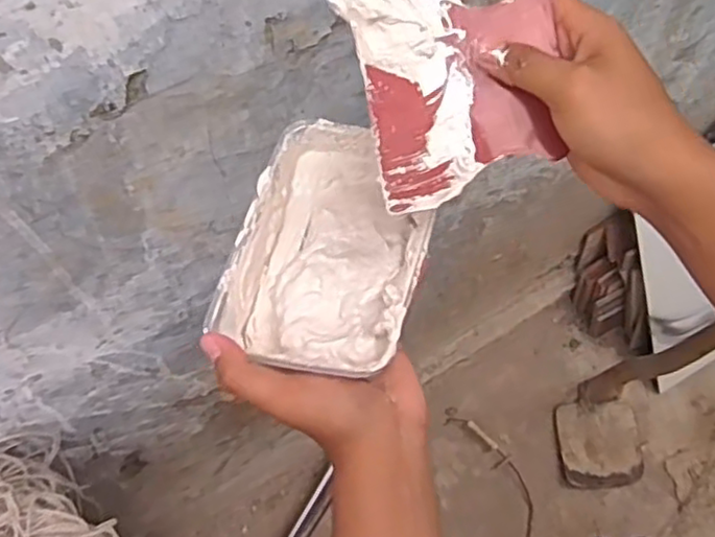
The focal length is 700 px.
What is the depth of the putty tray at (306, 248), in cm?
45.1
